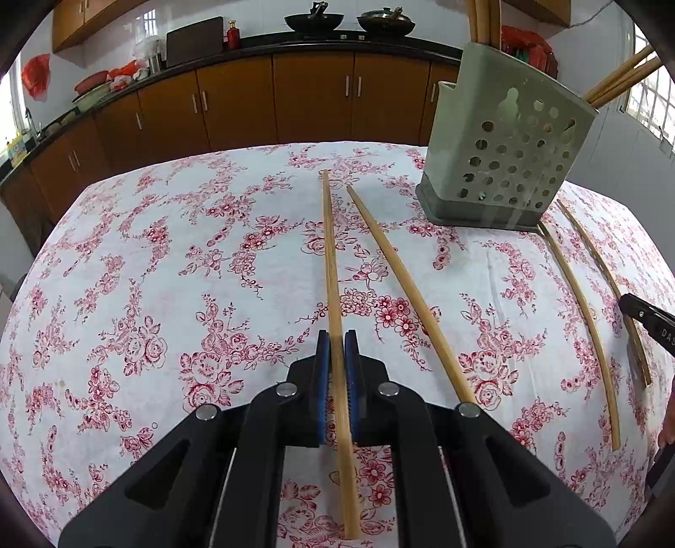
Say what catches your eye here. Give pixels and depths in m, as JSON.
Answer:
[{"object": "wooden chopstick", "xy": [331, 252], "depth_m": 0.169}, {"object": "green perforated utensil holder", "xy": [506, 160], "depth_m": 0.148}]

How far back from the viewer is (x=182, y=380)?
112 mm

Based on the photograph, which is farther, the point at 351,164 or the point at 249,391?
the point at 351,164

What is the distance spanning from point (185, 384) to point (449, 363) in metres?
0.139

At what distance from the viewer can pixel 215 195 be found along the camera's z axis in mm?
211

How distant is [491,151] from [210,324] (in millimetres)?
214

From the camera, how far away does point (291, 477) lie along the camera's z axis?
8.8 centimetres

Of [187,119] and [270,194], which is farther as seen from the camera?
[187,119]

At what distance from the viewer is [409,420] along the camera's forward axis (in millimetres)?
61

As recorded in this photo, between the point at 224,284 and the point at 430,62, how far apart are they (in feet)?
4.575

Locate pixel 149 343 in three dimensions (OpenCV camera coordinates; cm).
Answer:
(-11.3, 4.2, 12.3)

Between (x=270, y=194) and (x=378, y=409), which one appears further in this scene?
(x=270, y=194)

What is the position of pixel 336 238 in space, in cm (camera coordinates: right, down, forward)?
(0.0, -2.5, 18.1)

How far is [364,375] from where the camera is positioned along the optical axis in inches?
3.29

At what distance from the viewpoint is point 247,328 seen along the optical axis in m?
0.135

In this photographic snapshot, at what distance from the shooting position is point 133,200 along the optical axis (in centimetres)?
21.8

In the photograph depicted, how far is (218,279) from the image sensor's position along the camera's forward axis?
0.155 meters

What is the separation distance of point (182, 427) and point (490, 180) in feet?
0.738
